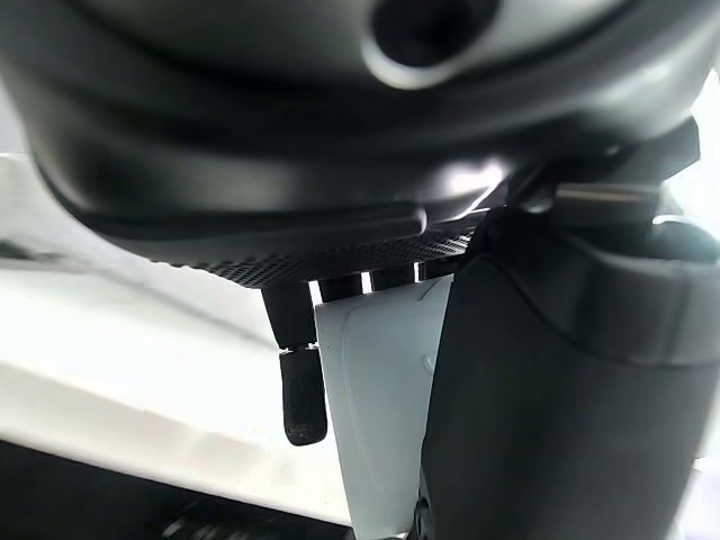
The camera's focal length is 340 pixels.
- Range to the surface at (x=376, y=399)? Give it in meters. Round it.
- Roughly 0.10 m.
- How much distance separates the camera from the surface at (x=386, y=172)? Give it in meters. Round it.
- 0.05 m, roughly.
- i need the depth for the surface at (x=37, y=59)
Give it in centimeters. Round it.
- The depth is 4 cm.
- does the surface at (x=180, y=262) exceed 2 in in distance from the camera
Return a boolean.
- true
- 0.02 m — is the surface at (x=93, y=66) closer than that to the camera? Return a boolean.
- false
